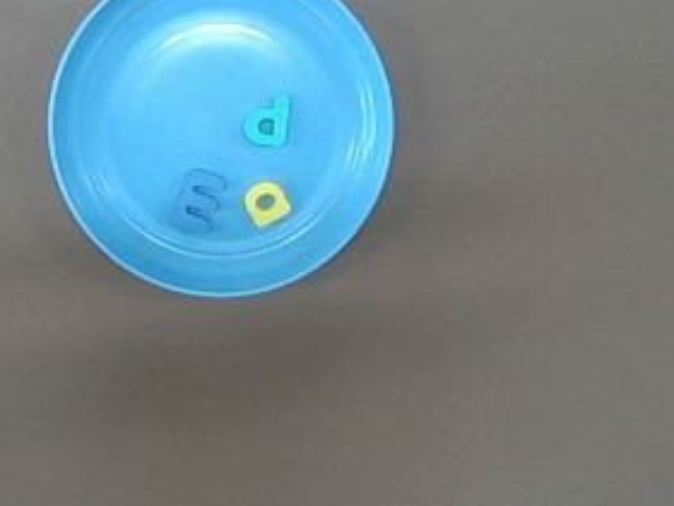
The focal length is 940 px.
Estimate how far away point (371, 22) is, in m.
0.551
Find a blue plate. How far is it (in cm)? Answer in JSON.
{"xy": [217, 97], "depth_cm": 55.2}
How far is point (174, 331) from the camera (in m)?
0.581
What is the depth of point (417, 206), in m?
0.569
